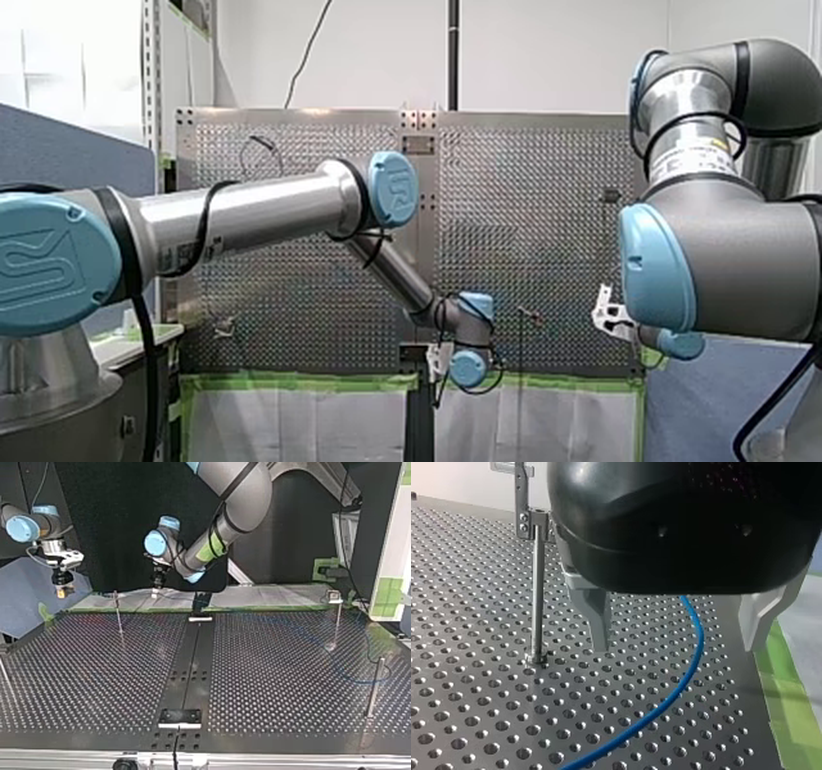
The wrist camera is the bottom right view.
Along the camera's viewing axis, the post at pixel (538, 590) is 0.302 meters out.
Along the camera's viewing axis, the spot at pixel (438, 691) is 0.286 meters out.
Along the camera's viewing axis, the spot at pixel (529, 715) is 0.275 meters out.
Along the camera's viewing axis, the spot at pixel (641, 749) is 0.260 meters out.
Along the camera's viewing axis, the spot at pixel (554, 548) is 0.562 meters out.
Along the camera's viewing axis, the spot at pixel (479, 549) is 0.523 meters out.
